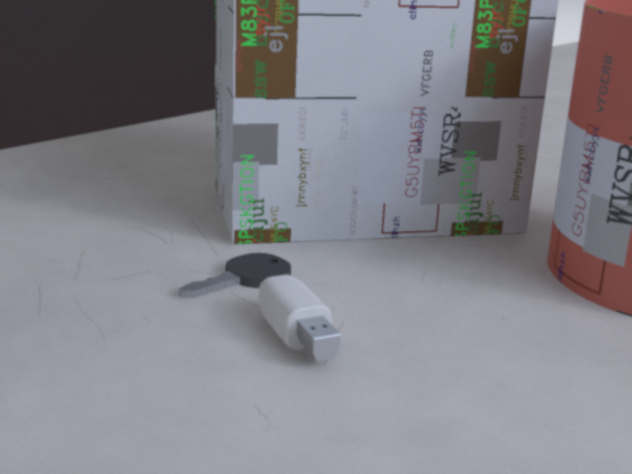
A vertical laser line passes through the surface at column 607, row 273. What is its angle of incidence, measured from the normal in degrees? 89
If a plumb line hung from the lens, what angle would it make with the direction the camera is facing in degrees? 69
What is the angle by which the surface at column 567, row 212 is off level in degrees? 90
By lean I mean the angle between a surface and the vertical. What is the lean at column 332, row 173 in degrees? 0
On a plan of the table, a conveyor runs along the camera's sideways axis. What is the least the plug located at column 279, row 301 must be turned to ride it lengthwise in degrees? 66
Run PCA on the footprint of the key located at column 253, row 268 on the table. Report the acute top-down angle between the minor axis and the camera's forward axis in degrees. 41
